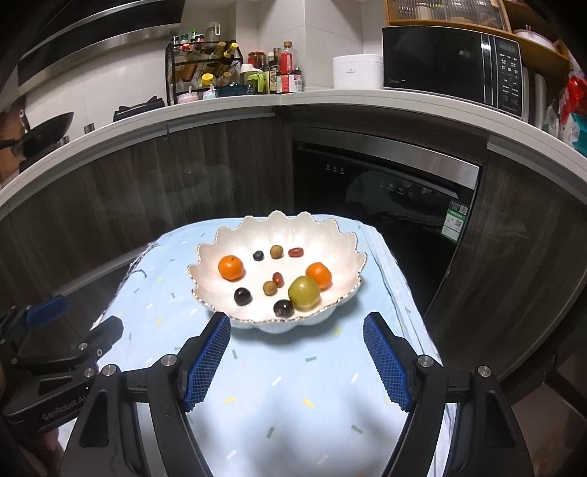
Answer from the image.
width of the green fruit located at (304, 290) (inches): 1.8
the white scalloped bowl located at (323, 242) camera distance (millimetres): 435
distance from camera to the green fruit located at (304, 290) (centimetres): 31.7
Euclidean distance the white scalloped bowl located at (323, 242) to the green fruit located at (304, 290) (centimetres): 14.4
